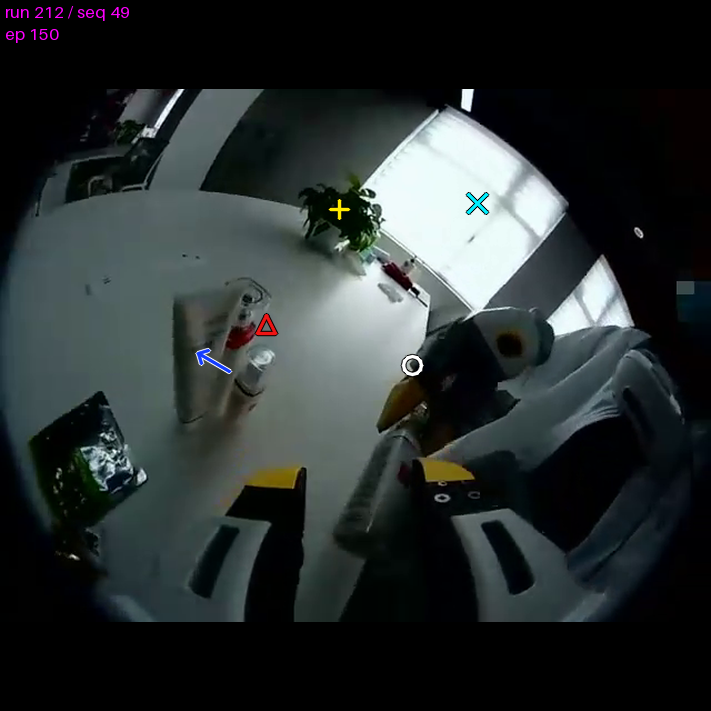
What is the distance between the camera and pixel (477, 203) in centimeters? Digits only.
178.6
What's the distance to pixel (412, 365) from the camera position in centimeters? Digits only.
20.6
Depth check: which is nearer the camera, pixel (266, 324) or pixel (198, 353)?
pixel (198, 353)
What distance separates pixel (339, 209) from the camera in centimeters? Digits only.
79.4
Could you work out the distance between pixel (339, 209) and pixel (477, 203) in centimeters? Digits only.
188.5
